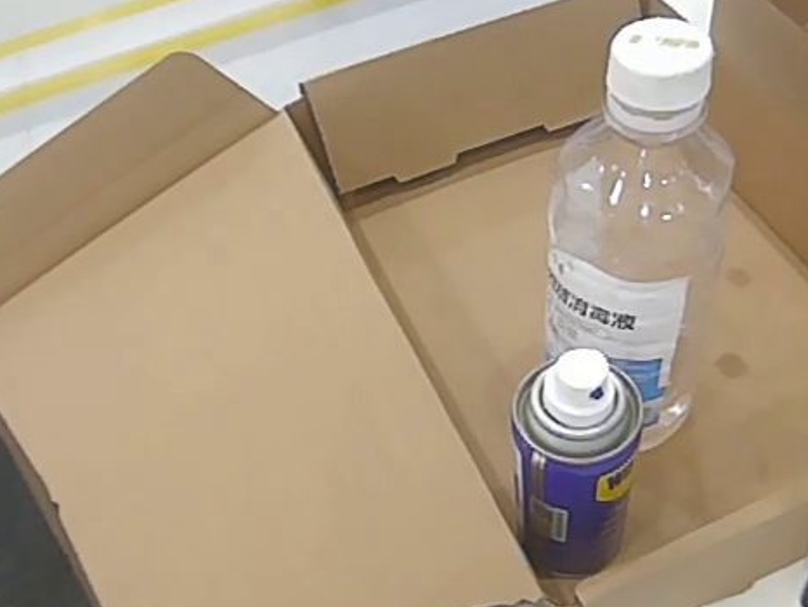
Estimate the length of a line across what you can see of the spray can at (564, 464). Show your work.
Real size ≈ 4.0 cm
Edge pixels: (514, 464), (633, 464)
Apparent size = 633 - 514 = 119 px
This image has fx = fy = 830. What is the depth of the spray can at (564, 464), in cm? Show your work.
Distance = focal length × real size / apparent size = 830 × 4.0 / 119 = 27.9 cm
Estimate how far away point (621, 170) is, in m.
0.265
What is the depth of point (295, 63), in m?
2.031
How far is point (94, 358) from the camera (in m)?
0.406
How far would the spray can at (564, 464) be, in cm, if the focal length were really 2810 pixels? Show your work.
Distance = focal length × real size / apparent size = 2810 × 4.0 / 119 = 94.5 cm
